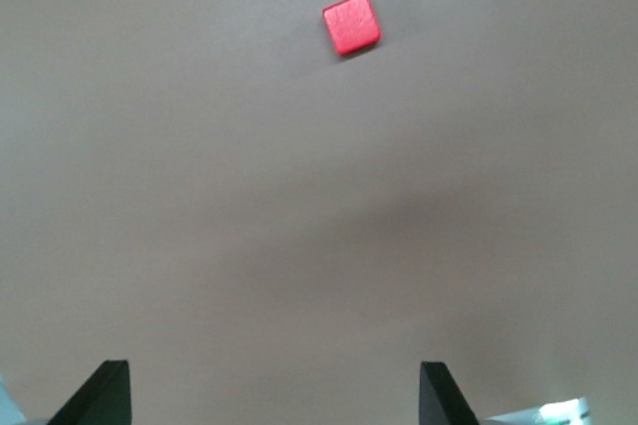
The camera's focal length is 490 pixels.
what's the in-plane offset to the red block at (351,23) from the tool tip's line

Right: 5.5 cm; up: 19.8 cm

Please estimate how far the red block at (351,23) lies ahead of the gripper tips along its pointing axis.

35.1 cm

